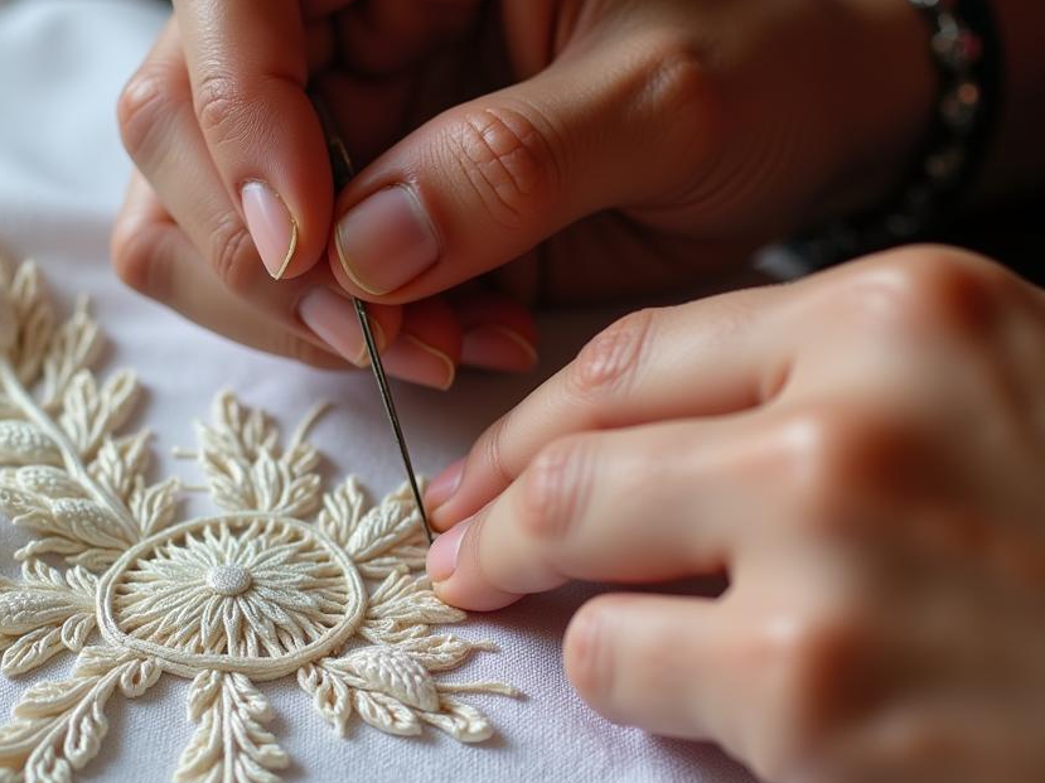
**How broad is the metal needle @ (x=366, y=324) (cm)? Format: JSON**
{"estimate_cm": 0.1}

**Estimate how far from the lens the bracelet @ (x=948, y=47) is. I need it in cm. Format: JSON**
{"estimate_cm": 31.0}

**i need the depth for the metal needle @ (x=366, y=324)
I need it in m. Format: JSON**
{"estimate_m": 0.253}

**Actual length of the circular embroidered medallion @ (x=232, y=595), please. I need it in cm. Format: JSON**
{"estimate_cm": 3.3}

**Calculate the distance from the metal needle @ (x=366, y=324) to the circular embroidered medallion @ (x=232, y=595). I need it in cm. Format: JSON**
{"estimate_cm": 4.2}

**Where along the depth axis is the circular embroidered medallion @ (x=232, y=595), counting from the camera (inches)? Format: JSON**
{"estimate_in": 9.3}

